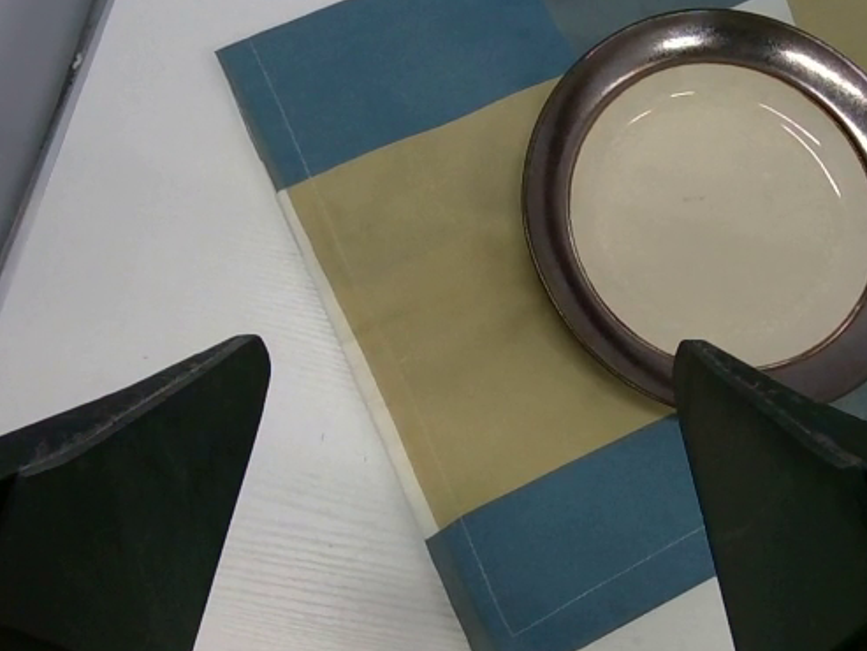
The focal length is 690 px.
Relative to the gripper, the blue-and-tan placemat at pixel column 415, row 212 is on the left.
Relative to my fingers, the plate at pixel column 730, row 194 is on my right.
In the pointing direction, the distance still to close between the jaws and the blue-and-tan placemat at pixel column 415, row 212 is 179 mm.
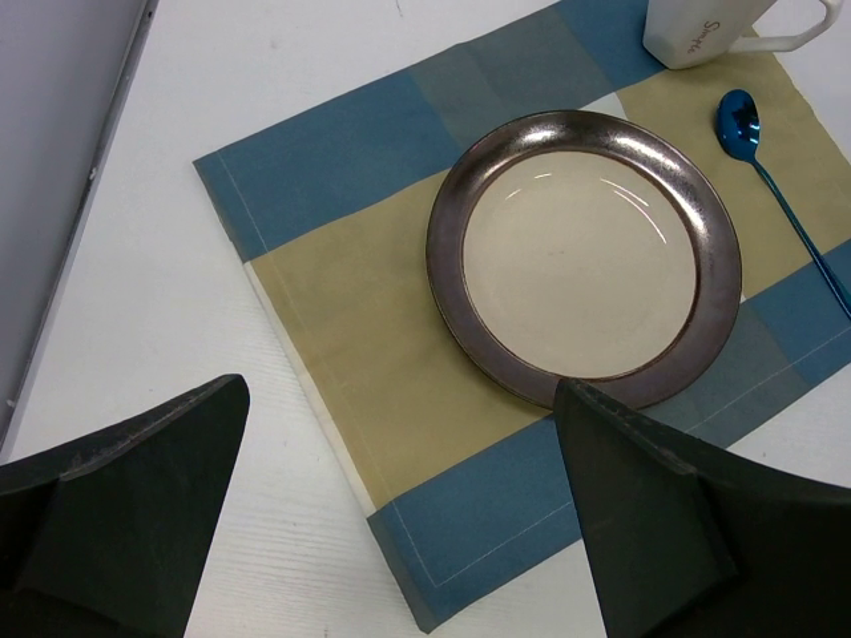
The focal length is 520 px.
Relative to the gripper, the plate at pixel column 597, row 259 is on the right.
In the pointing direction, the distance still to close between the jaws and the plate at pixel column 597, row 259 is 197 mm.
